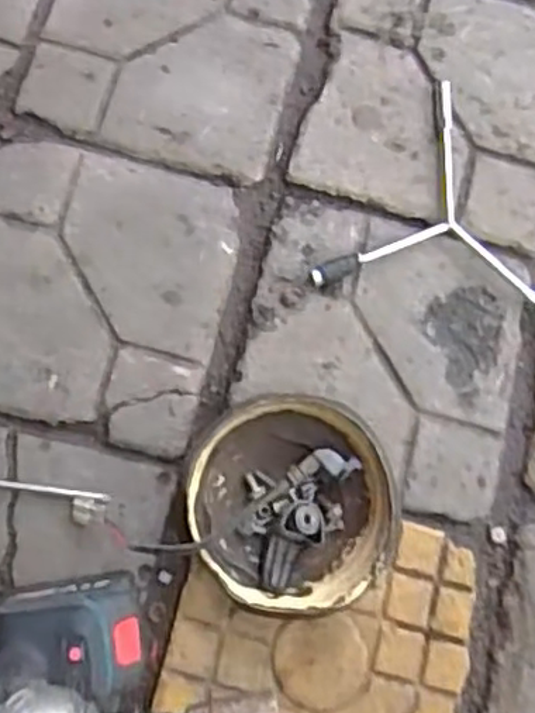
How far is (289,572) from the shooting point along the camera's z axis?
0.680 meters

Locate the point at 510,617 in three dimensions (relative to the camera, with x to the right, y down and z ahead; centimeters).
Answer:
(19.7, 20.7, 71.3)

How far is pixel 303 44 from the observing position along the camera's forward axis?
719mm

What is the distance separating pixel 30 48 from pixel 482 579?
24.01 inches

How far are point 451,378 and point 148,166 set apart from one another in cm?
32.8

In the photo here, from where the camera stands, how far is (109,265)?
0.687 m

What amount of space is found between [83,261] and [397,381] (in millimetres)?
295

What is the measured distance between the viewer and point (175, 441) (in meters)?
0.692

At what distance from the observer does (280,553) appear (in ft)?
2.208

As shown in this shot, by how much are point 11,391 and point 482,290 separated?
16.67 inches

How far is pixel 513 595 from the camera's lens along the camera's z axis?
28.14 inches

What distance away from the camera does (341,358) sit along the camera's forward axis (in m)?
0.703

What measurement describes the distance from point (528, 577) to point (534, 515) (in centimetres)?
5.0

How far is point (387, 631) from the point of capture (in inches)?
27.38

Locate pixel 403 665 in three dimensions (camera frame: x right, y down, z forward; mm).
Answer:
(106, 240, 694)

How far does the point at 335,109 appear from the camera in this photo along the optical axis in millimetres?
705

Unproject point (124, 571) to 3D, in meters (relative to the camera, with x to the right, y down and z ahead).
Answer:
(-0.119, 0.170, 0.678)
